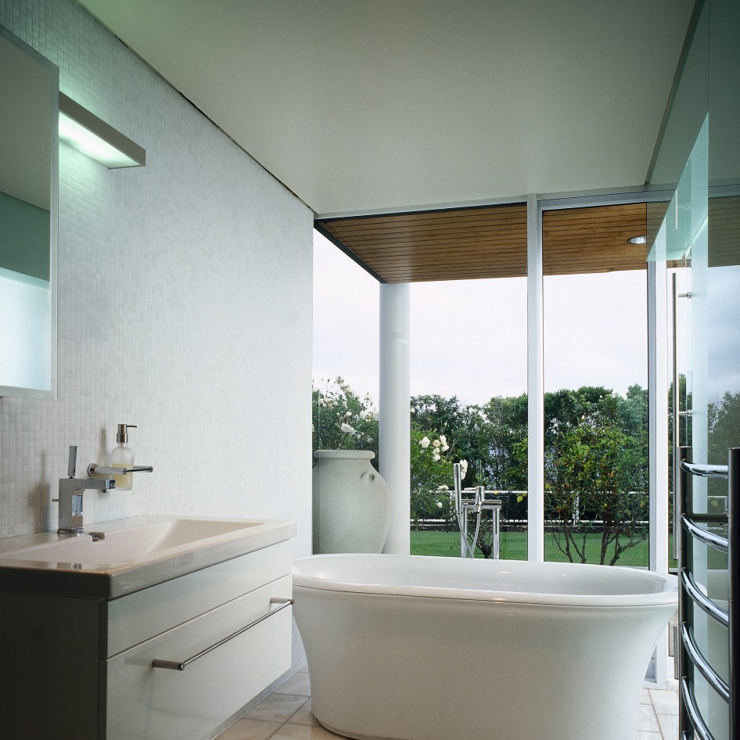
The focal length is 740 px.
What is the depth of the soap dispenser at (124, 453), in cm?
239.6
